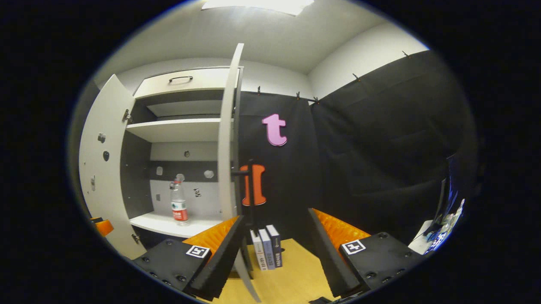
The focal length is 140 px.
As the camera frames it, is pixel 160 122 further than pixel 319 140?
No

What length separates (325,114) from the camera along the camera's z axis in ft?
3.529

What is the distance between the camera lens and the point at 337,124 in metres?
0.955

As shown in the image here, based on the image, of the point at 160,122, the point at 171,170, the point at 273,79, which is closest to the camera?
the point at 160,122

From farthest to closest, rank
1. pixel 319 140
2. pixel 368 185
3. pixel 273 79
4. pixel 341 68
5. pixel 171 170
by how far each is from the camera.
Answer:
pixel 273 79 → pixel 341 68 → pixel 319 140 → pixel 368 185 → pixel 171 170

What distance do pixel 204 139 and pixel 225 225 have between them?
0.594 metres

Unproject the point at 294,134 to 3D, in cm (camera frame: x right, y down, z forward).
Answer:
(18.1, -15.0, 103.4)

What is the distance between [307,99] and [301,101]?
81mm

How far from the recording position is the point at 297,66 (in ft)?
6.597

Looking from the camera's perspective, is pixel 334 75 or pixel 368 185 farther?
pixel 334 75

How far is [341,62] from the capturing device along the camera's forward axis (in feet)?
4.461

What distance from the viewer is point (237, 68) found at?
220 millimetres

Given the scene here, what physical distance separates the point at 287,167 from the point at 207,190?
56.6cm

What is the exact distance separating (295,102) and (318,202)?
97.9 cm

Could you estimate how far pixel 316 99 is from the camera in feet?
3.908

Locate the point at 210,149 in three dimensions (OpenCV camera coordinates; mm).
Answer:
(-327, -17, 698)

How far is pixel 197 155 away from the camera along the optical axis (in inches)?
26.40

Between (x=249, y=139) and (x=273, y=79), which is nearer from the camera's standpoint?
(x=249, y=139)

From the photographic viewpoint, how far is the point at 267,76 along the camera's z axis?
1.819m

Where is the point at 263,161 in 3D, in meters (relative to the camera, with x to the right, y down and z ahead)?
(-0.050, 0.070, 0.930)

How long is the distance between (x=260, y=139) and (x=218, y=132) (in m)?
0.451

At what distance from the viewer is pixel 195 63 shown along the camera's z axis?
1517 millimetres

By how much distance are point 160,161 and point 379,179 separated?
1308 mm
